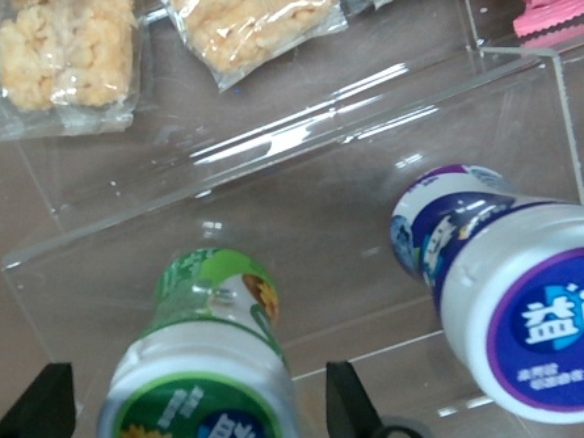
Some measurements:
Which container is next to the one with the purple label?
The white container with the green label is next to it, on its left.
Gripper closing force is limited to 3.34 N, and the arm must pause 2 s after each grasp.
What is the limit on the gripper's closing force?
The closing force is limited to 3.34 N.
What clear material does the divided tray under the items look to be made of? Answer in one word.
Plastic
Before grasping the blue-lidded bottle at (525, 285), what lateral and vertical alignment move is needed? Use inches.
3.1 right and 1.5 up
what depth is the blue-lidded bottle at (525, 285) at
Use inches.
4.7
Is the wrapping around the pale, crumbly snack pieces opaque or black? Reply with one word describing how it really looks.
Transparent
